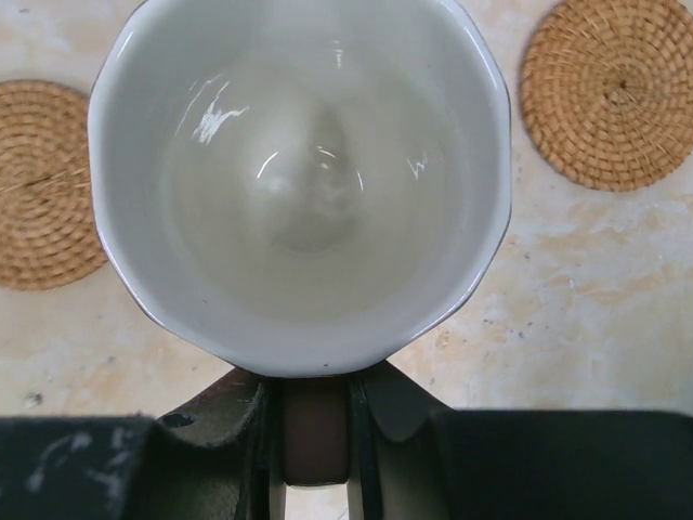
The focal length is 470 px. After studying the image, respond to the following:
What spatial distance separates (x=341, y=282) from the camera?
0.112 metres

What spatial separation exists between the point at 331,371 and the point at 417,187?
47 millimetres

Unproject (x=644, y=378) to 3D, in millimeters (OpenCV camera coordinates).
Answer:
(169, 67, 268)

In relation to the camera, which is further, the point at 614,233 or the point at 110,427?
the point at 614,233

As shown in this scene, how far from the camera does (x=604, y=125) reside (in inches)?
9.80

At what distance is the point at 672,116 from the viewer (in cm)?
25.2

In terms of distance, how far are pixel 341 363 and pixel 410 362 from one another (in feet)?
0.544

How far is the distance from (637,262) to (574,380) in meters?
0.074

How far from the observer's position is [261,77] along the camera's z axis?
0.109 m

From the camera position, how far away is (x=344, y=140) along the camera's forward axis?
119 millimetres

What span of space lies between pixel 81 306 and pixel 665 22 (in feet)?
1.091

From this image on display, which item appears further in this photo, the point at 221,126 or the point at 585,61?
the point at 585,61

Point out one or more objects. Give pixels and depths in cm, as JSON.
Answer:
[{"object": "pink cup", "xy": [296, 184], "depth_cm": 12.3}]

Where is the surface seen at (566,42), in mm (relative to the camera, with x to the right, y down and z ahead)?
(113, -112, 243)

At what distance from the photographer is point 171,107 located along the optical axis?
0.325ft

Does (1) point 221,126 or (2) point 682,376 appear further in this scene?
(2) point 682,376

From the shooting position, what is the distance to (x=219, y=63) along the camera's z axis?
4.03 inches

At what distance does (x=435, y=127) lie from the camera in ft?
0.335
